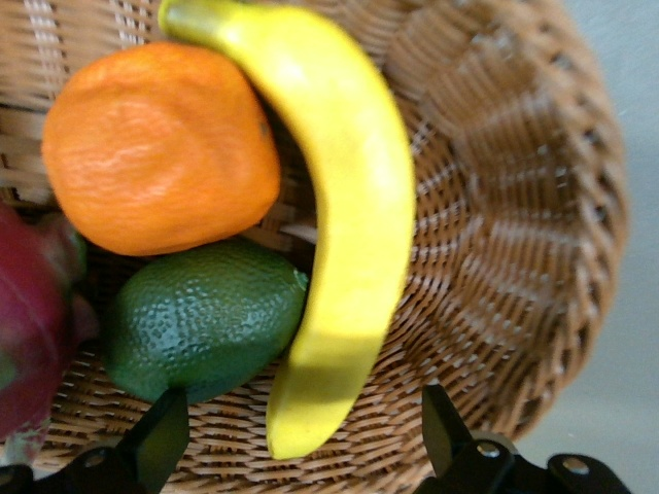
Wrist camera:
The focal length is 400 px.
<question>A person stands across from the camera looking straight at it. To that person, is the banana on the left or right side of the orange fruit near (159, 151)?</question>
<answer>left</answer>
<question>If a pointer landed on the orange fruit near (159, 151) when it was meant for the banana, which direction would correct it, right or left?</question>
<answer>right</answer>
